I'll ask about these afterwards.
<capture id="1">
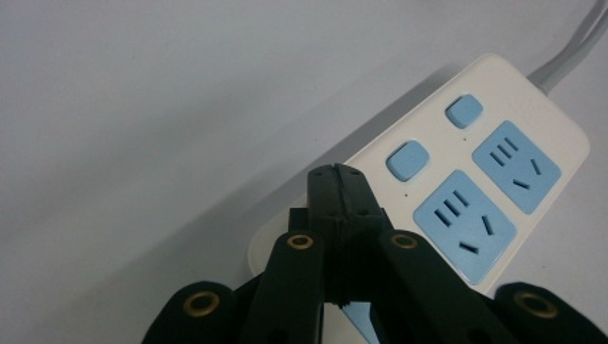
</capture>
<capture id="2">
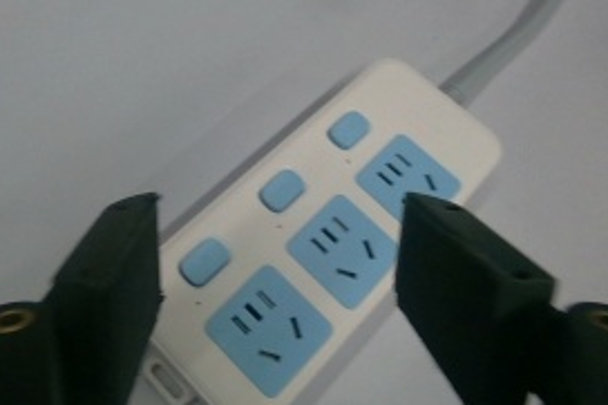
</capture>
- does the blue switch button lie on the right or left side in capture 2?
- Left
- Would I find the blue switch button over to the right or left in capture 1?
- Right
